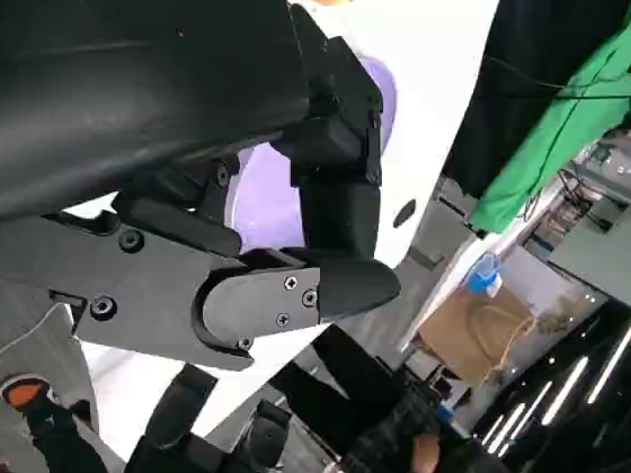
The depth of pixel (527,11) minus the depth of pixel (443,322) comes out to -2.2 feet.
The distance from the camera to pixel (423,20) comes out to 1.3 feet.
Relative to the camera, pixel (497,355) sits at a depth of 4.1 feet.
